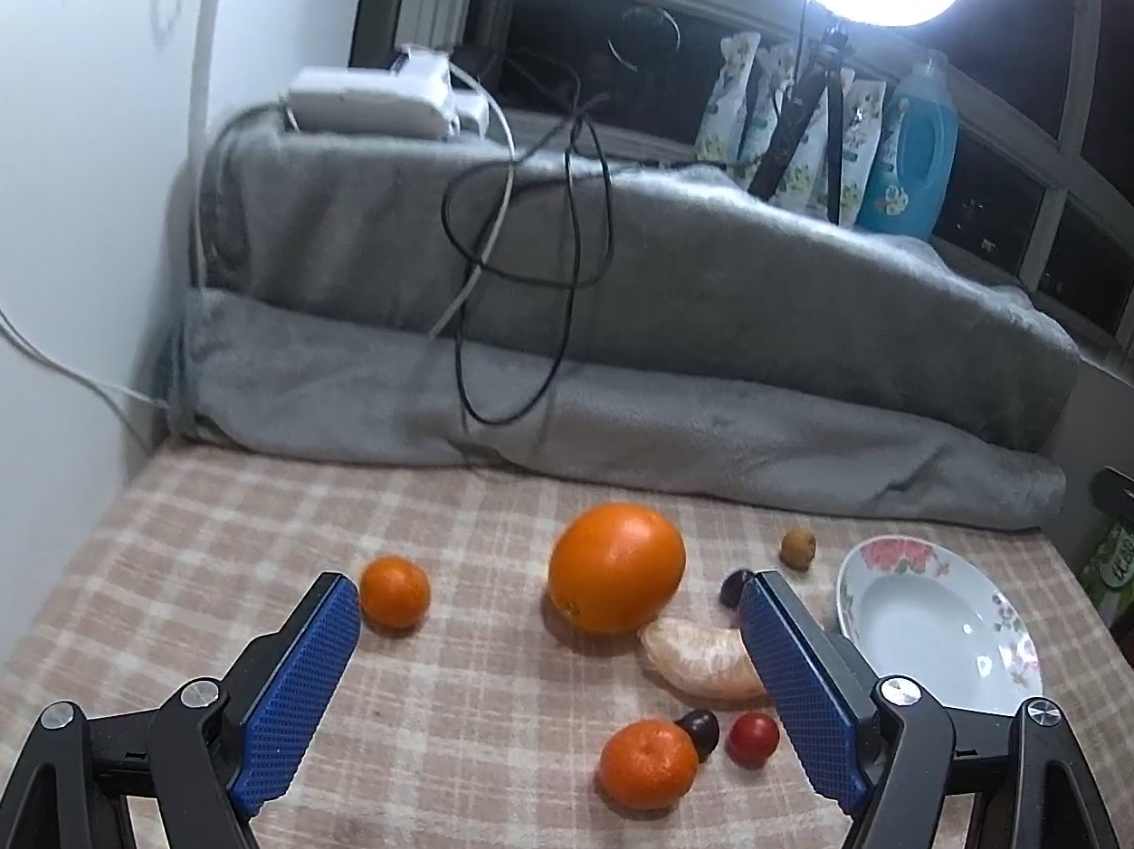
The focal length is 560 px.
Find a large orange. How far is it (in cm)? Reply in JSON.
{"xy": [618, 560], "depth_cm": 25.2}
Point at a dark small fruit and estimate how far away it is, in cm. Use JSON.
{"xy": [699, 722], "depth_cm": 22.3}
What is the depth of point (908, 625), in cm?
29.9
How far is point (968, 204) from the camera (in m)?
1.012
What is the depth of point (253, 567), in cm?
26.8
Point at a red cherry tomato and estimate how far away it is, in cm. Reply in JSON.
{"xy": [754, 735], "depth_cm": 21.7}
